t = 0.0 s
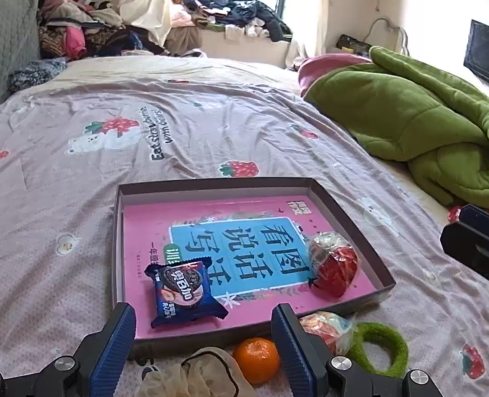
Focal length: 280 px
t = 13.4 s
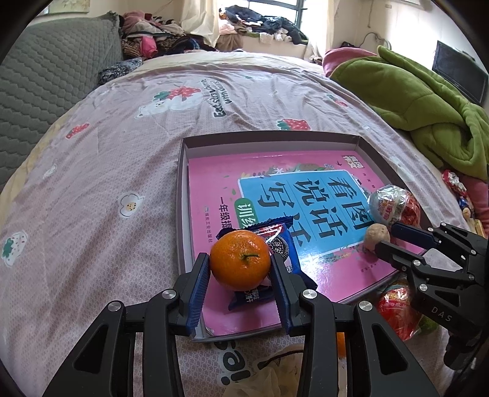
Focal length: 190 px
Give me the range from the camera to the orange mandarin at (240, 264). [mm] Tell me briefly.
About 101 mm.
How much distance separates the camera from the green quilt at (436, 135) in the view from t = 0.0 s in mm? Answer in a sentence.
The depth is 589 mm.
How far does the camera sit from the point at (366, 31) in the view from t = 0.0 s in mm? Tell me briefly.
2724 mm, roughly.
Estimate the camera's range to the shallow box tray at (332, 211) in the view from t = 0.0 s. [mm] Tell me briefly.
Looks like 406 mm.
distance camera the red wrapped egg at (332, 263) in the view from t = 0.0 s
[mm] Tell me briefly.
Maybe 280 mm.
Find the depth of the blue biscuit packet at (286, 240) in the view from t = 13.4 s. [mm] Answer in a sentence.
It's about 145 mm away.
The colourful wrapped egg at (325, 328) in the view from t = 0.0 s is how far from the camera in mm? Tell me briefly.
Close to 200 mm.
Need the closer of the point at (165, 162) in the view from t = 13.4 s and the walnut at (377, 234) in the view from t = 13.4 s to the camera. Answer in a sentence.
That would be the walnut at (377, 234) in the view from t = 13.4 s.
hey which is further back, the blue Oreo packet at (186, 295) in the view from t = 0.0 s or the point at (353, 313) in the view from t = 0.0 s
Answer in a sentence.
It would be the point at (353, 313) in the view from t = 0.0 s.
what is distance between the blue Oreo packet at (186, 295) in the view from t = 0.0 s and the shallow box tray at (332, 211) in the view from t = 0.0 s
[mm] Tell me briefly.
Estimated: 262 mm.
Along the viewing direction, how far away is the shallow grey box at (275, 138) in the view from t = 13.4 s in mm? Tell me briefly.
Somewhere near 253 mm.
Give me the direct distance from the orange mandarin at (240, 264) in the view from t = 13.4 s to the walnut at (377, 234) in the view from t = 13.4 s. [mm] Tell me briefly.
Looks like 144 mm.
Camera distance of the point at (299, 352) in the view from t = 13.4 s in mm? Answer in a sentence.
The point at (299, 352) in the view from t = 13.4 s sits about 90 mm away.
